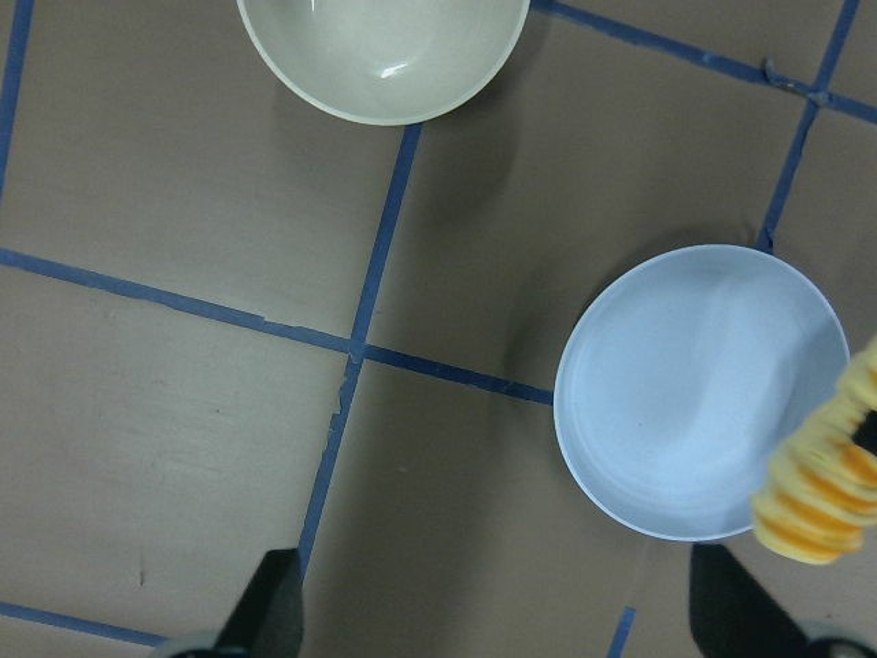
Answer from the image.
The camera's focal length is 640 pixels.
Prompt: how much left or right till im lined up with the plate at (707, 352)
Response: Right 169 millimetres.

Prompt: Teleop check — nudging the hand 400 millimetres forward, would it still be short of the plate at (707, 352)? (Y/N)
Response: N.

